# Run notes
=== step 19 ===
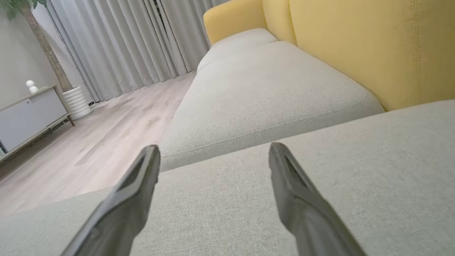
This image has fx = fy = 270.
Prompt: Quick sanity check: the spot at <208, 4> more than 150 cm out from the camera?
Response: Yep.

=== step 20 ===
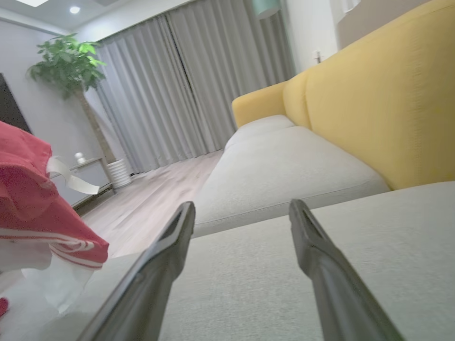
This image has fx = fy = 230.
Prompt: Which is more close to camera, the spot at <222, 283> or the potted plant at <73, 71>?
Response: The spot at <222, 283> is closest.

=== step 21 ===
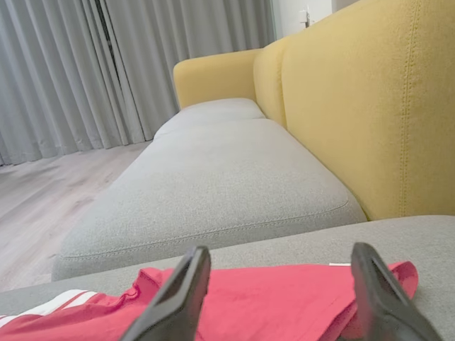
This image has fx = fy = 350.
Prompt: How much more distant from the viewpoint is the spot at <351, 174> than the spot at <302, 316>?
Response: Looks like 45.8 cm.

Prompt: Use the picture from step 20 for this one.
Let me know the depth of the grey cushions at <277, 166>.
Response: Approximately 75.8 cm.

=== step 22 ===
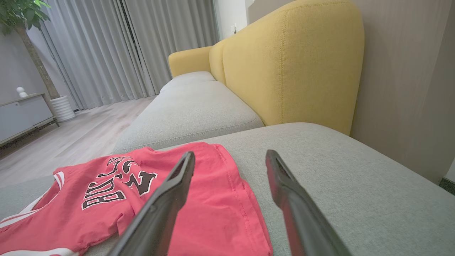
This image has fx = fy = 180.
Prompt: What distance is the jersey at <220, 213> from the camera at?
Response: Roughly 21.3 cm.

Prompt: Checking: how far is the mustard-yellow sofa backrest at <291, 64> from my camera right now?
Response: 51.8 cm.

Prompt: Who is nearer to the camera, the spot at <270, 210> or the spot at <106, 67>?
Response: Looks like the spot at <270, 210>.

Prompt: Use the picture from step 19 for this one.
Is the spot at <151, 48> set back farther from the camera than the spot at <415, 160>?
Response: Yep.

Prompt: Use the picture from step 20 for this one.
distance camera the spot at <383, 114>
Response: About 55.6 cm.

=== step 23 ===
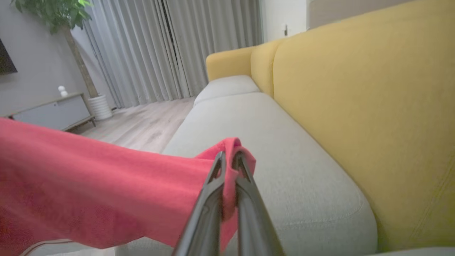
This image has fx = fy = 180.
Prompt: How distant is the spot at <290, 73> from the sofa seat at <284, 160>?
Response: Somewhere around 58.4 cm.

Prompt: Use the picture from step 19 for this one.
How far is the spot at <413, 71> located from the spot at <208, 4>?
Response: They're about 326.5 cm apart.

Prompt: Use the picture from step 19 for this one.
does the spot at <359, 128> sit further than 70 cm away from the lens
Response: Nope.

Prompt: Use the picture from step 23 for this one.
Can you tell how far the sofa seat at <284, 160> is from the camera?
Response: Maybe 46.1 cm.

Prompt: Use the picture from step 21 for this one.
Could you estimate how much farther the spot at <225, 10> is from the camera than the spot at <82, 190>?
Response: Roughly 116.3 cm.

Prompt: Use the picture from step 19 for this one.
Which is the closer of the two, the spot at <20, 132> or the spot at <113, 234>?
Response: The spot at <113, 234> is in front.

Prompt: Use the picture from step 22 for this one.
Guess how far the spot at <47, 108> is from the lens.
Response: The depth is 228.4 cm.

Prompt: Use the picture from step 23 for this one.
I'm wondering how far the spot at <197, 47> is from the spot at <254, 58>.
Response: About 157.8 cm, straight-line.

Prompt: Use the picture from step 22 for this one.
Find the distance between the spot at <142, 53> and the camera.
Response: Around 313.5 cm.

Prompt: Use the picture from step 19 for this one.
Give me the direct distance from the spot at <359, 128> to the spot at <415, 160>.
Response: Approximately 11.3 cm.

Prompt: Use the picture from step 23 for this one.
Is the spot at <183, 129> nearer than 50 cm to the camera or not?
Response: Nope.

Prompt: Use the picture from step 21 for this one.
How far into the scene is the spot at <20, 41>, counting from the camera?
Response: I'd say 352.5 cm.

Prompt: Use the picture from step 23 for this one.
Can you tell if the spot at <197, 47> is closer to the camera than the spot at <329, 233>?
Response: Nope.

